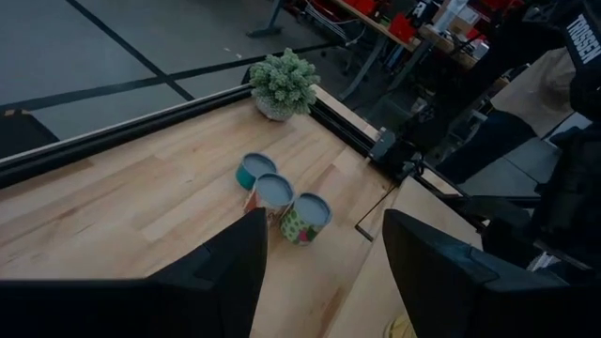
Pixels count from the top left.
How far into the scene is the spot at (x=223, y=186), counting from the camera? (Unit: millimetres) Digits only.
494
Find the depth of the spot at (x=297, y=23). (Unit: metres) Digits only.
4.53
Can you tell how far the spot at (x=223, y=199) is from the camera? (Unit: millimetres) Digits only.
474
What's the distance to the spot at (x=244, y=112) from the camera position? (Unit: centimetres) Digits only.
67
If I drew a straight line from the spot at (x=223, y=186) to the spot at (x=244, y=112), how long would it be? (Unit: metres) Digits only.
0.24
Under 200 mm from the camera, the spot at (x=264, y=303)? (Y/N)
N
